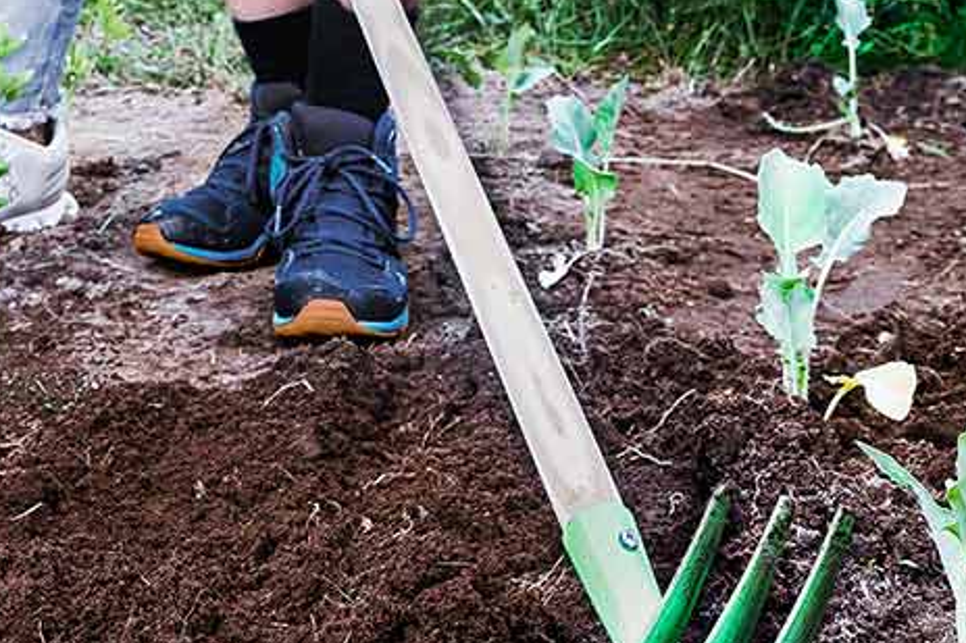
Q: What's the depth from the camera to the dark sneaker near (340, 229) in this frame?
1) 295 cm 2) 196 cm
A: 2
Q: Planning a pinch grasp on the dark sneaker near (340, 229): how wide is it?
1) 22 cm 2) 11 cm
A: 2
